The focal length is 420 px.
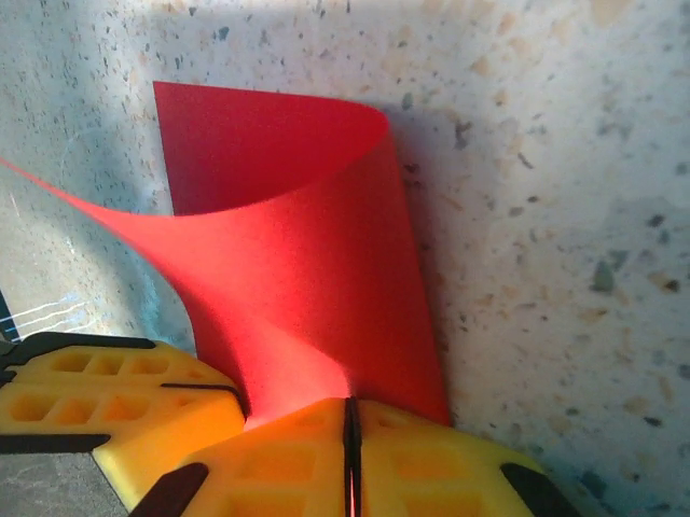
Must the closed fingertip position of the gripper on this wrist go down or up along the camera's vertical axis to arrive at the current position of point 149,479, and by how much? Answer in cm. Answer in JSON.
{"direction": "down", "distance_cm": 2.2}

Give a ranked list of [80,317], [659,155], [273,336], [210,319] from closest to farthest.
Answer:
1. [659,155]
2. [273,336]
3. [210,319]
4. [80,317]

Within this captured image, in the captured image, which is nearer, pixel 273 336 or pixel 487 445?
pixel 487 445

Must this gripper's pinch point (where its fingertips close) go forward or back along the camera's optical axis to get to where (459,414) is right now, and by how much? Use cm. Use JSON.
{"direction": "back", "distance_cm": 2.0}

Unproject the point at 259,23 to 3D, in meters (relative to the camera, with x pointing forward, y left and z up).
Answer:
(0.077, 0.016, 0.044)

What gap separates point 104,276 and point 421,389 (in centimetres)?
18.1

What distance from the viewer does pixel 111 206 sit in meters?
0.162

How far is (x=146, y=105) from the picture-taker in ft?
0.382

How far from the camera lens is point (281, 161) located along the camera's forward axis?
0.083m

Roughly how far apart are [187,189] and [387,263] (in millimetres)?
72

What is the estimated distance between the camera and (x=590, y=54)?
0.146 feet

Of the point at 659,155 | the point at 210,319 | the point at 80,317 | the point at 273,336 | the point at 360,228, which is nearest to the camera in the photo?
the point at 659,155

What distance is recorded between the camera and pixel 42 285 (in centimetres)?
33.1

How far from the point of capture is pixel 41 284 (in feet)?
1.093

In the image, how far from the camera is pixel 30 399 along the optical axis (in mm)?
111

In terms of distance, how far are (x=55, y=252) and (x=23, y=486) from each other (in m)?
0.202

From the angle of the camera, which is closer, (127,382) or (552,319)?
(552,319)

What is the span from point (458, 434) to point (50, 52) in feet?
0.617

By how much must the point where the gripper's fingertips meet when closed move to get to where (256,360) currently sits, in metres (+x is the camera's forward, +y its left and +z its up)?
(0.023, 0.026, 0.008)

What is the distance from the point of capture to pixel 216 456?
0.211 ft

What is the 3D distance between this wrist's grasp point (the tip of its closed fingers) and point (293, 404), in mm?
23

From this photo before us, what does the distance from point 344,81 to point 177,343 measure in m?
0.126

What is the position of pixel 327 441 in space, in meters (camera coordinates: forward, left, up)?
(0.069, 0.003, -0.029)

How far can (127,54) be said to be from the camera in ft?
0.376

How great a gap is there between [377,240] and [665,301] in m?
0.037

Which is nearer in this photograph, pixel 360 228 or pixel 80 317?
pixel 360 228

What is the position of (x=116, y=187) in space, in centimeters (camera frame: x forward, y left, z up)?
(15.2, 8.3, 2.7)
